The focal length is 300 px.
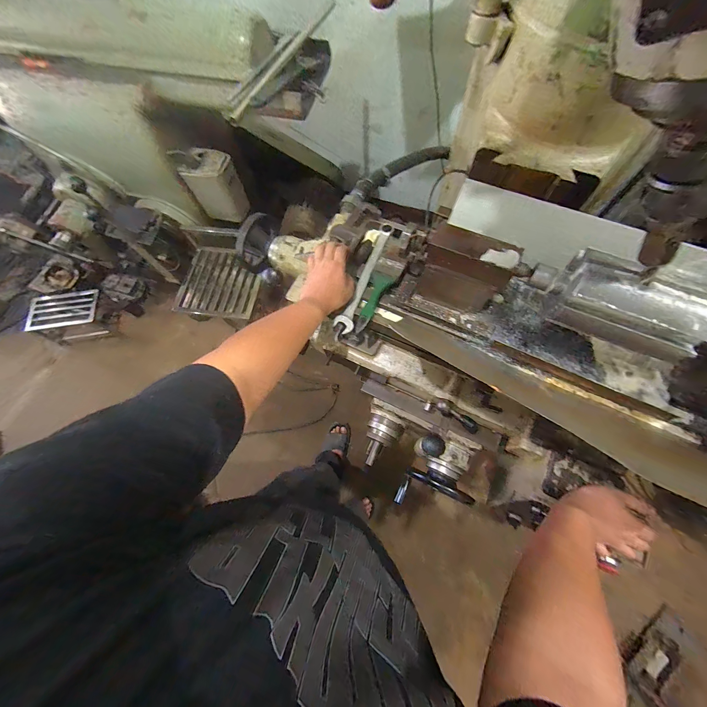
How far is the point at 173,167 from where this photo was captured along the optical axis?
3.613 feet

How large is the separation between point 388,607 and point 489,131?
0.954 meters

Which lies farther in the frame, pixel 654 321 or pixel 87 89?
pixel 87 89

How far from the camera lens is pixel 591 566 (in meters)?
0.378

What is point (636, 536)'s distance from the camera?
0.472m

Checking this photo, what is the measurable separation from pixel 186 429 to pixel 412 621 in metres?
0.364

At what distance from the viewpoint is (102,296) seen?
1964 millimetres

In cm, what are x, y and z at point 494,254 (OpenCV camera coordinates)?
(22.3, -15.7, 47.2)

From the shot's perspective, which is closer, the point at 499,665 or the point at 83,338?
the point at 499,665

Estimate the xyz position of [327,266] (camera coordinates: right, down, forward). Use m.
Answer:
(-0.051, -0.168, 0.572)

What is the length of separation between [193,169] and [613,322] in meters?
1.322

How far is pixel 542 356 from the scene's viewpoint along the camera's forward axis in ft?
1.743

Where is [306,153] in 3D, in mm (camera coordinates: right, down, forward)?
(-271, -1142, 1703)

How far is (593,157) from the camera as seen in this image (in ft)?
2.227

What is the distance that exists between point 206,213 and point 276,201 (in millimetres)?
761

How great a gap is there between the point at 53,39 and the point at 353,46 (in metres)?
1.079

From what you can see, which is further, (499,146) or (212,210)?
(212,210)

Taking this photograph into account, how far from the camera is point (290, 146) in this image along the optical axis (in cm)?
164.3

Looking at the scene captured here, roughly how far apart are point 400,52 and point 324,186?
788mm

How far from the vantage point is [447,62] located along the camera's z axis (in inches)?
48.00

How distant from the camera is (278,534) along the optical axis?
287 millimetres

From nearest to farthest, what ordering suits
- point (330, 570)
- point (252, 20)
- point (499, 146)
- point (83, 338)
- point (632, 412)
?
point (330, 570) < point (632, 412) < point (499, 146) < point (252, 20) < point (83, 338)

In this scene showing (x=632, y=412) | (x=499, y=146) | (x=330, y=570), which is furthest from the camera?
(x=499, y=146)
